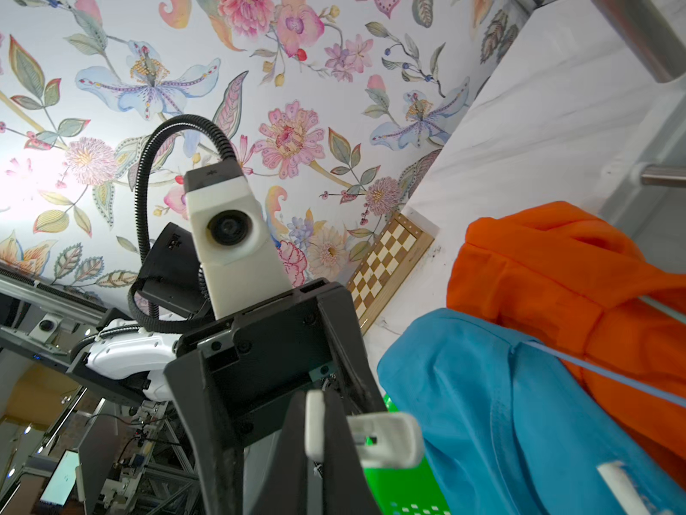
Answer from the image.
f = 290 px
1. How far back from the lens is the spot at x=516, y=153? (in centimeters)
46.2 centimeters
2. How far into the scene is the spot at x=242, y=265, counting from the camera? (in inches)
5.6 inches
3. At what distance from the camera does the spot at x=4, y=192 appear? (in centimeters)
52.0 centimeters
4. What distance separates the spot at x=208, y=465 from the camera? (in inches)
4.0 inches
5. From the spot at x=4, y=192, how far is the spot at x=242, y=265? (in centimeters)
76.5 centimeters
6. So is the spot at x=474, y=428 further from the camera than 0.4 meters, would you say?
no
